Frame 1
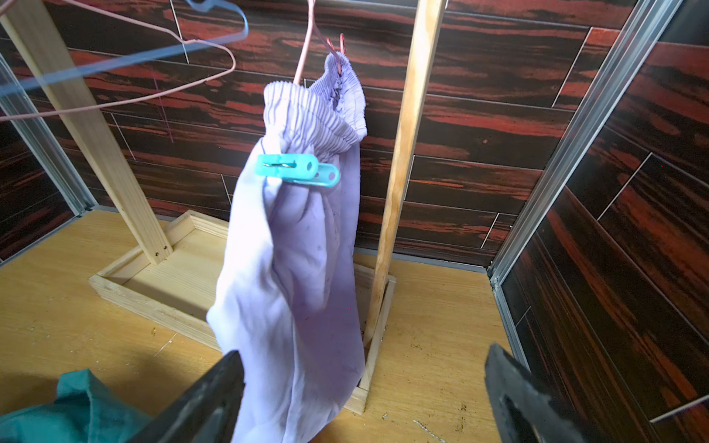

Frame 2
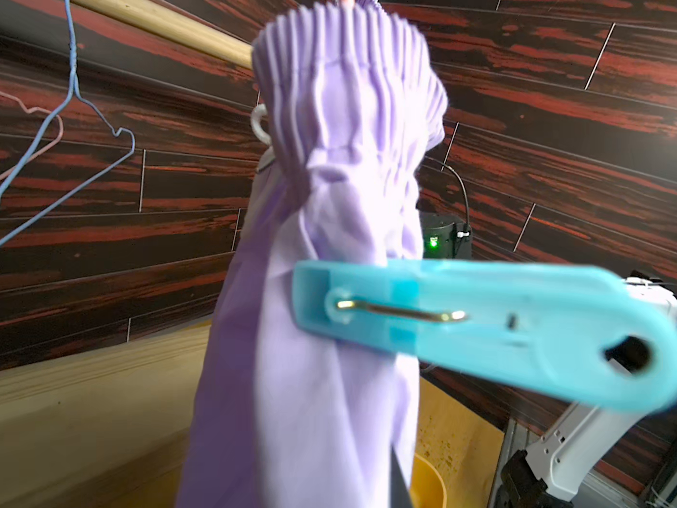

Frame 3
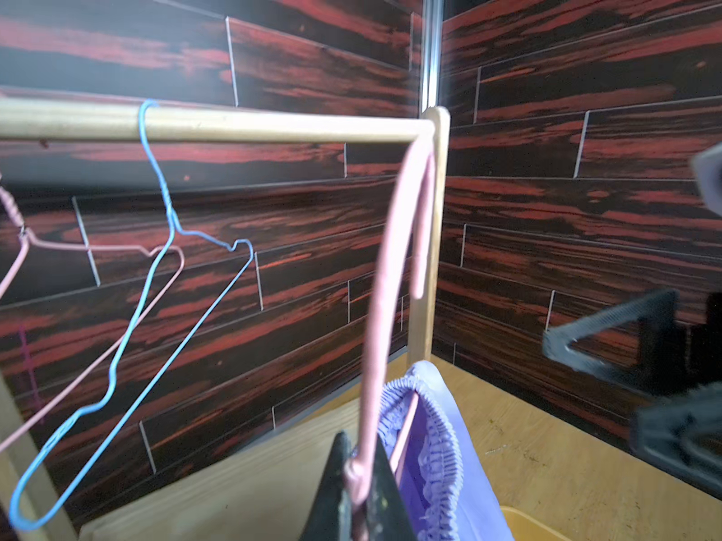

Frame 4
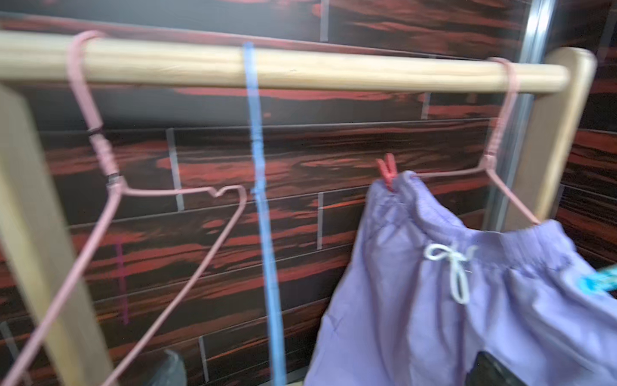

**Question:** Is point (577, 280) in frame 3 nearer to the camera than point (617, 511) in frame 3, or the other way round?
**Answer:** point (617, 511) in frame 3

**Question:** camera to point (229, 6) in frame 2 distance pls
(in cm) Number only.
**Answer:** 59.3

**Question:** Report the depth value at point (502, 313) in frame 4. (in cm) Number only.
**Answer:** 28.1

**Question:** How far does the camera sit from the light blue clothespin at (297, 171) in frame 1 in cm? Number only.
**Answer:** 14.9

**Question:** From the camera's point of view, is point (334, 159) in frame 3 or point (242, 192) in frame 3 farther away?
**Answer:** point (334, 159) in frame 3

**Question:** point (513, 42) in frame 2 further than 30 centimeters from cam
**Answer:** yes

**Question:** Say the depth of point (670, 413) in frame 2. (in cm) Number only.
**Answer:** 61.8

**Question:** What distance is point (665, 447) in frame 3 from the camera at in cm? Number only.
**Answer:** 10.9

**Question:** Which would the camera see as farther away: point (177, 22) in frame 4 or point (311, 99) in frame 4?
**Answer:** point (311, 99) in frame 4

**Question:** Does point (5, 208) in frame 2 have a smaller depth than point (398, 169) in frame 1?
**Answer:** no

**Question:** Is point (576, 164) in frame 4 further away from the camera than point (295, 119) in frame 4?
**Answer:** yes

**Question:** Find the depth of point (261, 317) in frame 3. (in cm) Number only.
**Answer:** 58.6

